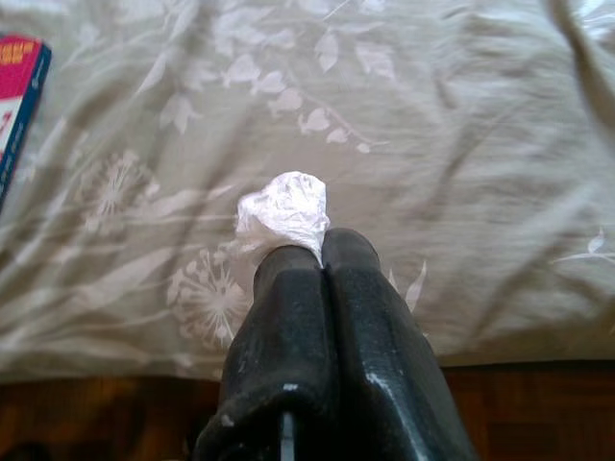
**How far apart, point to point, are the point at <499, 121> and the point at <575, 181>, in metres? Round it.**
0.07 m.

**Give me the range from the camera to the point at <575, 181>. In metres, please. Round it.**
0.30 m.

**What's the distance from my viewpoint to the point at <527, 170>, in metres? Round it.**
0.30 m.

